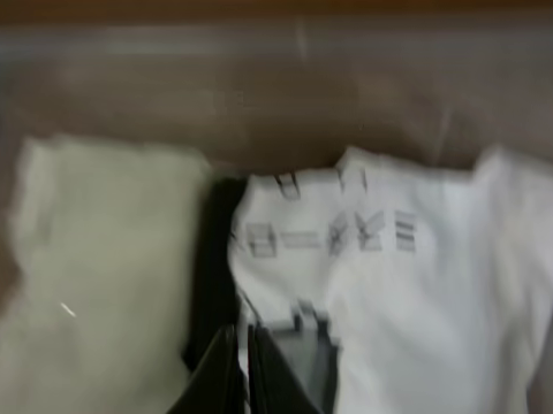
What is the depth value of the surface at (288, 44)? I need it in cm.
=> 27.5 cm.
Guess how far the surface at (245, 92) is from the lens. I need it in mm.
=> 266 mm.
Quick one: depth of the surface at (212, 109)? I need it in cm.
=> 26.4 cm.
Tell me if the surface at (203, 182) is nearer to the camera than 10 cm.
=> Nope.
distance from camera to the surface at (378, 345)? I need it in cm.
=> 15.7 cm.
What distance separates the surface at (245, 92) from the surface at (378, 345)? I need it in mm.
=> 188 mm.
